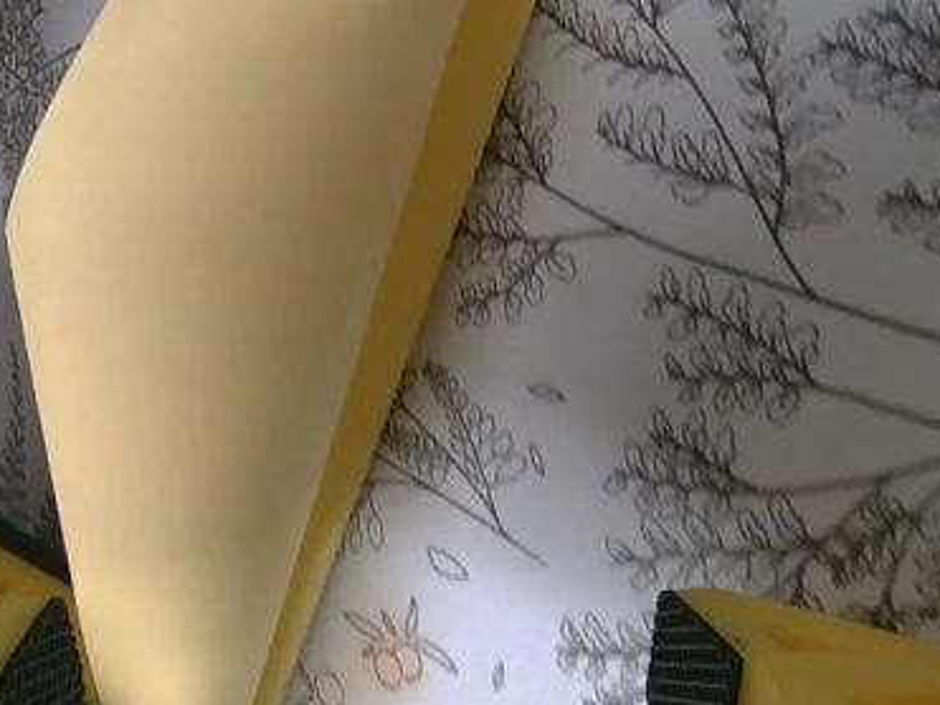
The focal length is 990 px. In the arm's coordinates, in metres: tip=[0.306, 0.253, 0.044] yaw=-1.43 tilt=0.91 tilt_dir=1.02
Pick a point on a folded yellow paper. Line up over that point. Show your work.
Folded yellow paper: pixel (272, 163)
Where the gripper would land: (553, 582)
Error right in the image ≈ -0.013 m
Error up in the image ≈ 0.048 m
Image right, in the arm's axes = (cos(yaw), sin(yaw)) = (cos(-1.43), sin(-1.43)) = (0.140, -0.990)
Image up, in the arm's axes = (-sin(yaw), cos(yaw)) = (0.990, 0.140)
Move = error right × image right + error up × image up = -0.013 × (0.140, -0.990) + 0.048 × (0.990, 0.140) = (0.046, 0.020) m
Target = tip + move = (0.306, 0.253) + (0.046, 0.020) = (0.352, 0.273) m
Distance to move = √(0.046² + 0.020²) = 0.050 m
Lined up before the move (within 0.02 m)? 0.050 ≥ 0.02, so no
